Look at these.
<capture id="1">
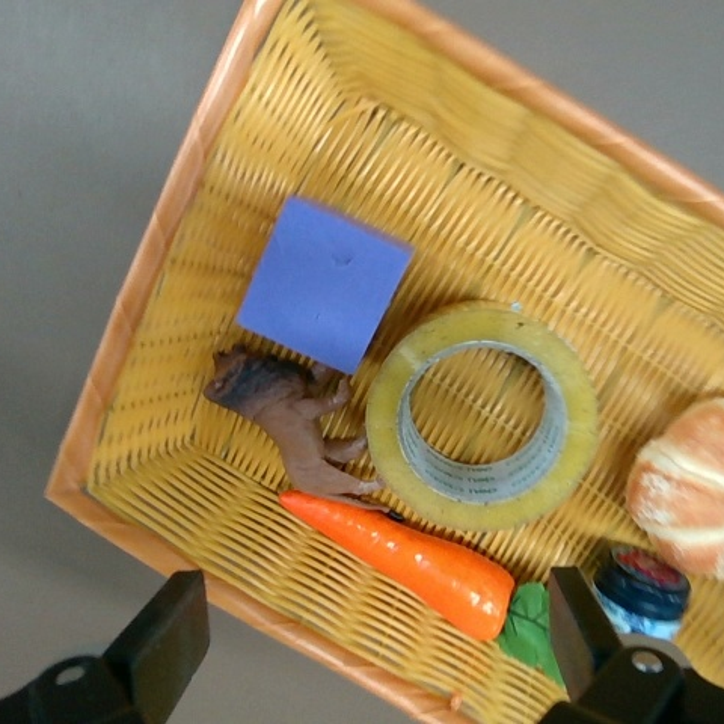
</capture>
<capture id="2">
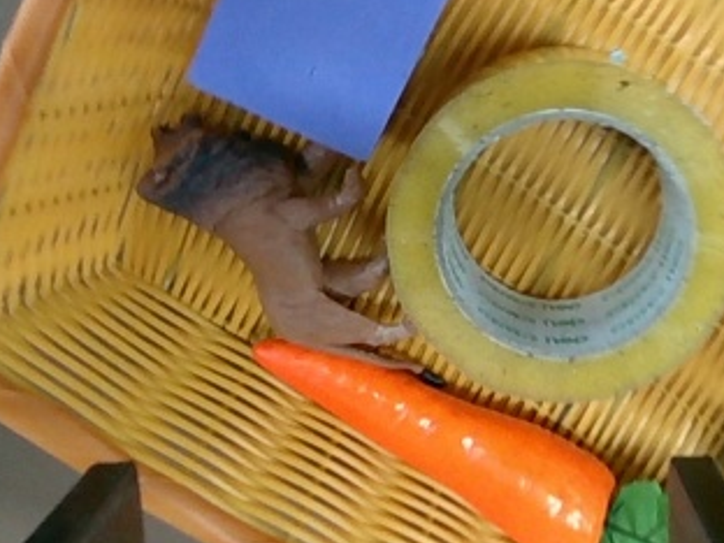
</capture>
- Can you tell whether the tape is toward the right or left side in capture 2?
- right
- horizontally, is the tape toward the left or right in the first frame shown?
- right
